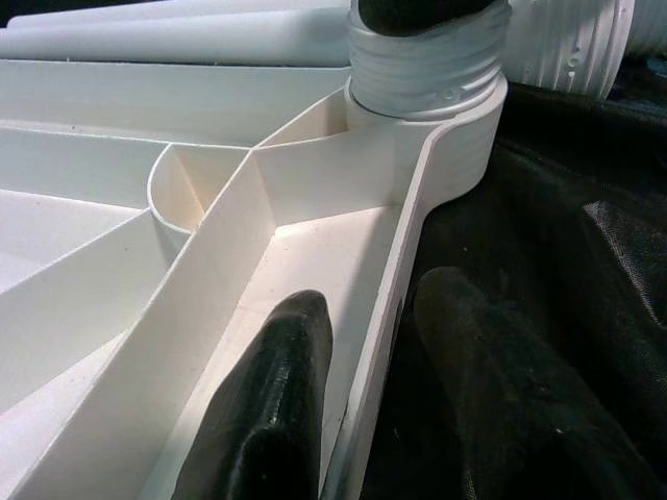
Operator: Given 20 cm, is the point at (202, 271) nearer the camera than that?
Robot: yes
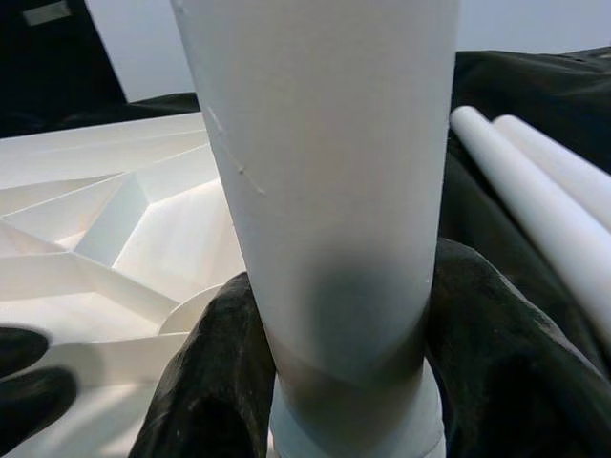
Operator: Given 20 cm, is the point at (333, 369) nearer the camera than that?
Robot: yes
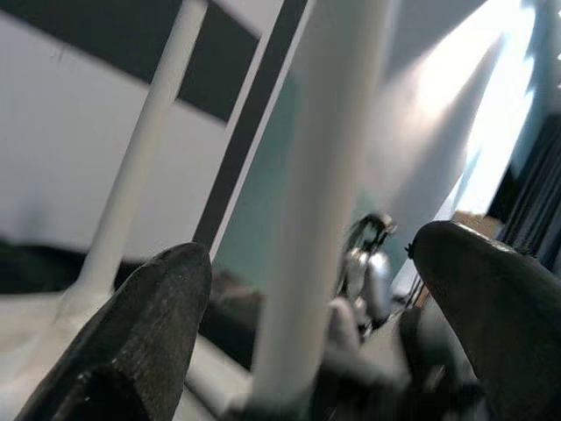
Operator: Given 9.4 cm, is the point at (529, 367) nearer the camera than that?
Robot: yes
